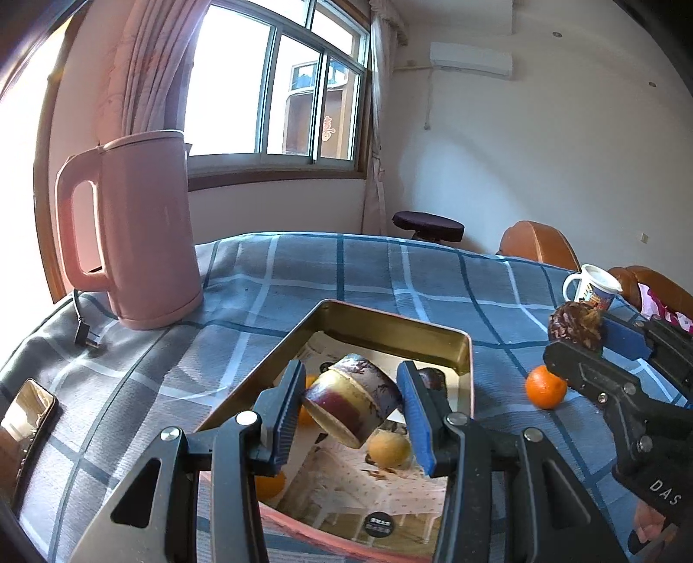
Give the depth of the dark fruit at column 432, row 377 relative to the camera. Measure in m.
~0.191 m.
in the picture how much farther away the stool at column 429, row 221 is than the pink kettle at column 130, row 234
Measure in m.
~1.853 m.
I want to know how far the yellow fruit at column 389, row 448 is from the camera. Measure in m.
~0.149 m.
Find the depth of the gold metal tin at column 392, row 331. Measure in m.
~0.261 m.
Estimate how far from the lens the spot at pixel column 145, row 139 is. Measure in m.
~0.177 m.
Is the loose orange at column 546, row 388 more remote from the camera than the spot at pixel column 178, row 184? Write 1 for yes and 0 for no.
0
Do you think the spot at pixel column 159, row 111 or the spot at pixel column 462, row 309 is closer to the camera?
The spot at pixel column 462, row 309.
